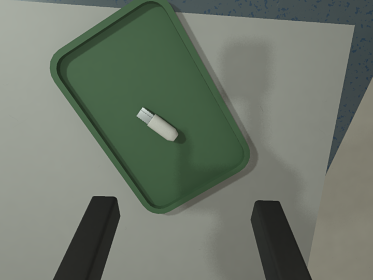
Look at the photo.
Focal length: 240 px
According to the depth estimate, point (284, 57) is 259 mm from the camera.
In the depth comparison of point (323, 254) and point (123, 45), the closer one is point (123, 45).
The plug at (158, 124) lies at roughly 254 mm from the camera.
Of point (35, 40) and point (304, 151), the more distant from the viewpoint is point (304, 151).
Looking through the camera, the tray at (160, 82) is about 256 mm away.
